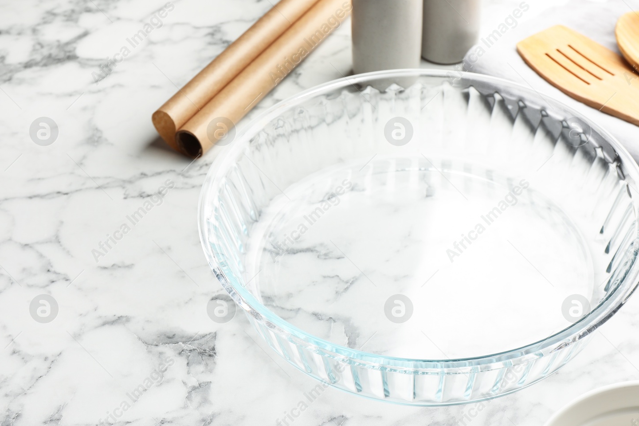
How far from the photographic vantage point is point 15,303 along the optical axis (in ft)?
2.05

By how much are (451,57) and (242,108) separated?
0.91 ft

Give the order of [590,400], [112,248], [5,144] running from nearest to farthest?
[590,400]
[112,248]
[5,144]

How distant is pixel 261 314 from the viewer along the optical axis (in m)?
0.48

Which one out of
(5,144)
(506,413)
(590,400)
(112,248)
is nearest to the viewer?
(590,400)

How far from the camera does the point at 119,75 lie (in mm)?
853

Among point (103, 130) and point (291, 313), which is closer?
point (291, 313)

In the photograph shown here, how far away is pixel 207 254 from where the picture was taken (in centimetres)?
51

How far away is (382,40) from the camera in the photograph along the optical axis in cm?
74

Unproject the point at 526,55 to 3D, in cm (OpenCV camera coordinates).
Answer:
(24, -18, 76)

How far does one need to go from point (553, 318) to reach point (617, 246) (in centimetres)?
10

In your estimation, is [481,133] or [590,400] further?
[481,133]

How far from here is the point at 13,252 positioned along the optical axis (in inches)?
26.3

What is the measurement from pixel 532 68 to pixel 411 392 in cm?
44

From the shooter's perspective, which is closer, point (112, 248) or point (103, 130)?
point (112, 248)

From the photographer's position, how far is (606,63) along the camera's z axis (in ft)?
2.47

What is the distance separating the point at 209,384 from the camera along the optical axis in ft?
1.82

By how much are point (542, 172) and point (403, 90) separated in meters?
0.17

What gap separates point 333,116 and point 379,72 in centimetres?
7

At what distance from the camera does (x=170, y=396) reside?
55 cm

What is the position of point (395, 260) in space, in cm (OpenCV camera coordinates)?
(7, 5, 63)

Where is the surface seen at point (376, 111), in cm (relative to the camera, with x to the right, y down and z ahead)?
(6, -11, 73)

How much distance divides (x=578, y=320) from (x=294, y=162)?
1.18 feet
